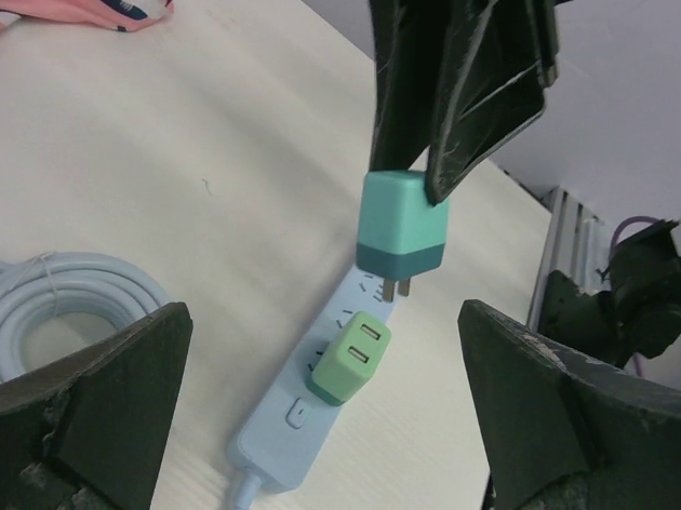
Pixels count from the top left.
In 'from the camera, the light-blue power strip is on the ___ of the teal plug at (401,223)', which option is incorrect, right or left?
=> Right.
Quick one: tapping the light-blue power strip to move it farther from the teal plug at (401,223). right or left side, as seen in the image?
=> Right.
